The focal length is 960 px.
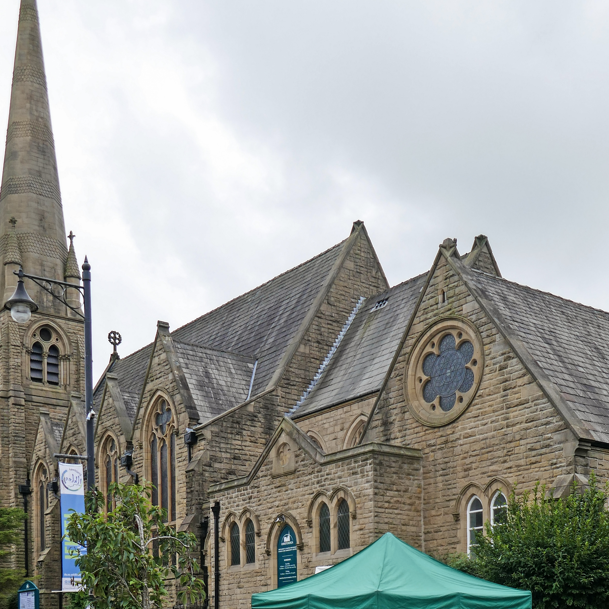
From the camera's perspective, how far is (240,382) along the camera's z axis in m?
39.3

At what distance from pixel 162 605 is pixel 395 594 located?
3.31m

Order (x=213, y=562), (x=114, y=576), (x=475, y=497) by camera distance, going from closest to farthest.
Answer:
(x=114, y=576) < (x=475, y=497) < (x=213, y=562)

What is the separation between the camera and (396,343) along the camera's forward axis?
33.0 meters

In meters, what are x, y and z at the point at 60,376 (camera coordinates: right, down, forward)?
(-14.13, 4.19, 55.45)

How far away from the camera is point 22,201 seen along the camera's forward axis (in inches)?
2216

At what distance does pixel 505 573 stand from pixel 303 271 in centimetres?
2452

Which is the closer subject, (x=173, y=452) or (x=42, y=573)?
(x=173, y=452)

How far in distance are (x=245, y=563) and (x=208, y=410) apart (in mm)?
8133

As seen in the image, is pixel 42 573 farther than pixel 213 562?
Yes

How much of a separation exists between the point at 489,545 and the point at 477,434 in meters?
4.07

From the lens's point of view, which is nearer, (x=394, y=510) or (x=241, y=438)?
(x=394, y=510)

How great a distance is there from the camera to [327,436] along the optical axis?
32.6 meters

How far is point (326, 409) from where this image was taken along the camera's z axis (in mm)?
32627

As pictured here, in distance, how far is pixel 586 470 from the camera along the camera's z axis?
71.4ft

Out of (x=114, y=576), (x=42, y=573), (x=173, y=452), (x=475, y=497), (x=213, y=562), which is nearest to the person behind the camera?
(x=114, y=576)

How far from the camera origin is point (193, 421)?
3588cm

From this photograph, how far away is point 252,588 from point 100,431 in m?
16.8

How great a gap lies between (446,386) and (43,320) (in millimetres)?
34698

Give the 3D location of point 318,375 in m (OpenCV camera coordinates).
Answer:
(0.55, 2.71, 36.86)

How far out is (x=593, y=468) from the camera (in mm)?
22002

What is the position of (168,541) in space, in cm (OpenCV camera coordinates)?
(-207, 362, 1449)

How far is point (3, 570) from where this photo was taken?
3672cm
